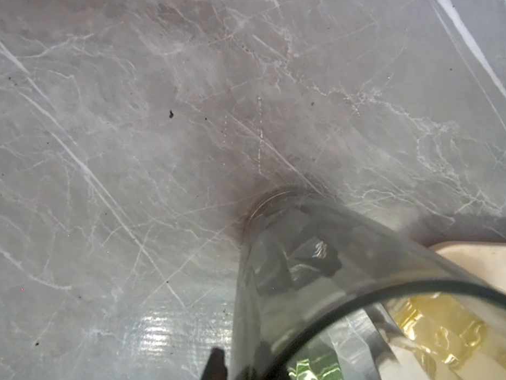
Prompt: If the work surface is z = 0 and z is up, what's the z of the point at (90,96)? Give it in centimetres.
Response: About 0.0 centimetres

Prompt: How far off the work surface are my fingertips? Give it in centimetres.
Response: About 12.1 centimetres

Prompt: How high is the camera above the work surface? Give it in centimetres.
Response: About 20.7 centimetres

